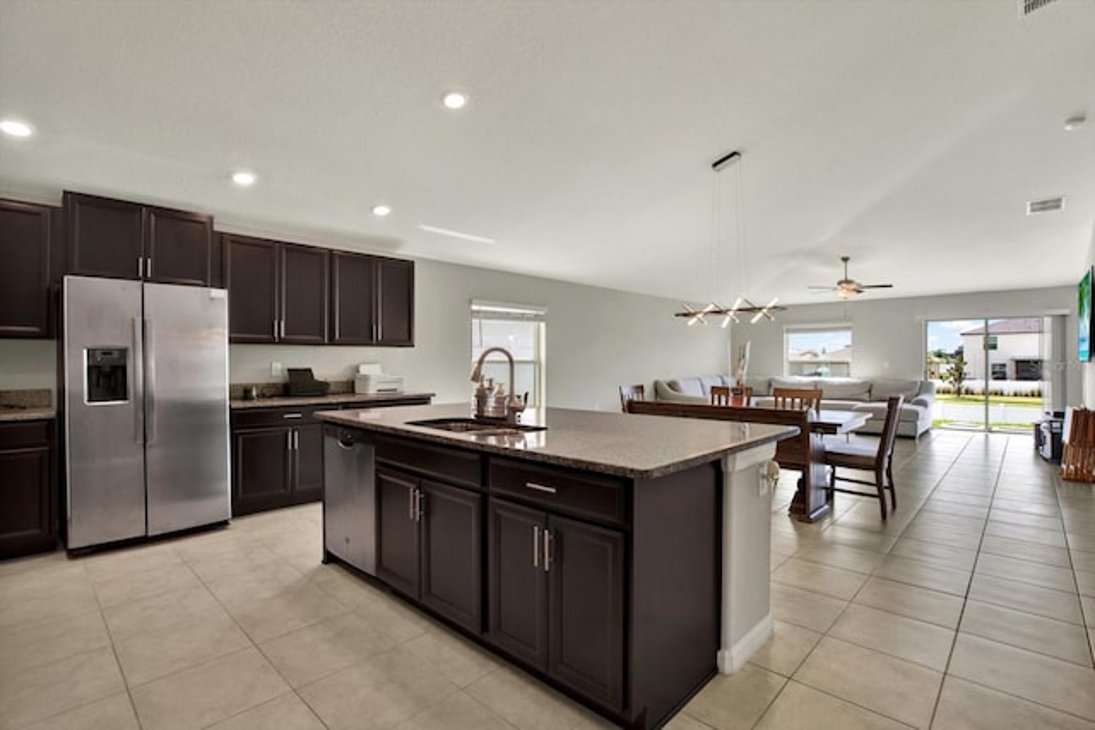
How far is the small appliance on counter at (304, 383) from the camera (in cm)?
457.2
